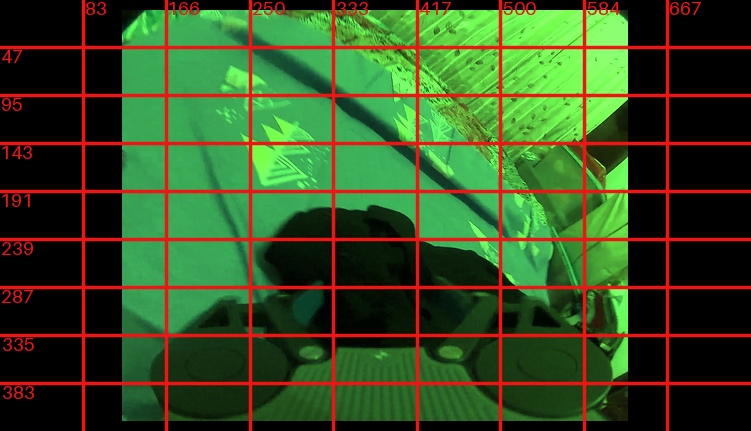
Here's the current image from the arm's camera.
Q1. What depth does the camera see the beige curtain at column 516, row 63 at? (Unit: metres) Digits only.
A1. 0.930

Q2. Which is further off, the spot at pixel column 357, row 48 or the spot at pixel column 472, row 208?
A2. spot at pixel column 472, row 208

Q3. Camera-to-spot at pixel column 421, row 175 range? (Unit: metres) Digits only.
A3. 0.512

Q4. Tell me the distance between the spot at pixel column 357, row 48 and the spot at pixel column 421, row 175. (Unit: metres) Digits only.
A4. 0.373

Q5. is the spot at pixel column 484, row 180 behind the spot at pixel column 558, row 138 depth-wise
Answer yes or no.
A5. no

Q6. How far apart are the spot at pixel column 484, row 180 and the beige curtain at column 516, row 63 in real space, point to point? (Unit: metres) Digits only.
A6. 0.975

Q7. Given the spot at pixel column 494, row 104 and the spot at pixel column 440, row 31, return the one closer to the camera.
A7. spot at pixel column 440, row 31

